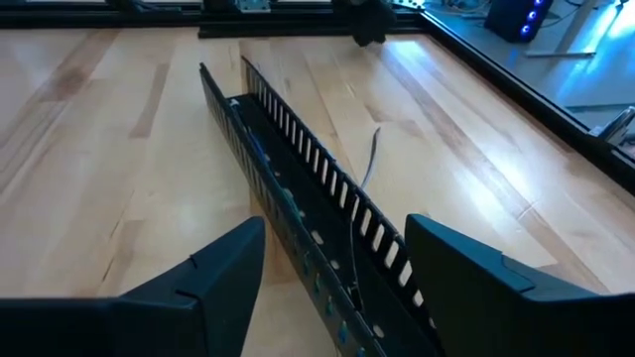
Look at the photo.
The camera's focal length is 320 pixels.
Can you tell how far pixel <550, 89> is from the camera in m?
2.089 meters

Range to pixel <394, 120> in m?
0.356 meters

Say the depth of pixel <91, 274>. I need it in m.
0.203 meters

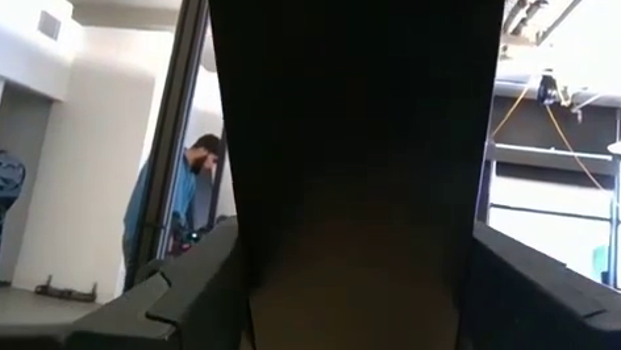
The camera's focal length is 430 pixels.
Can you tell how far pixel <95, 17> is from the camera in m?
4.072 meters

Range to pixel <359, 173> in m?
0.080 meters

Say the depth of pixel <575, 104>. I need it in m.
3.751 meters

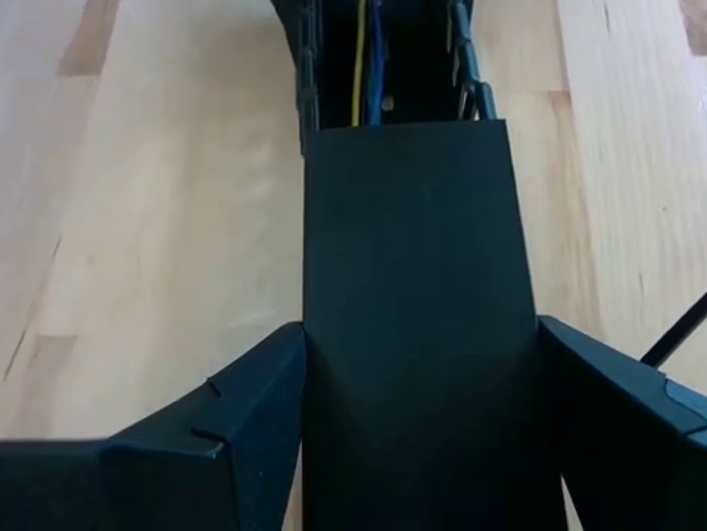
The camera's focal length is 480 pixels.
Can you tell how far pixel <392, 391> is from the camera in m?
0.086 meters

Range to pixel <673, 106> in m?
0.180 meters

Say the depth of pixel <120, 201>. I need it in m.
0.194 meters

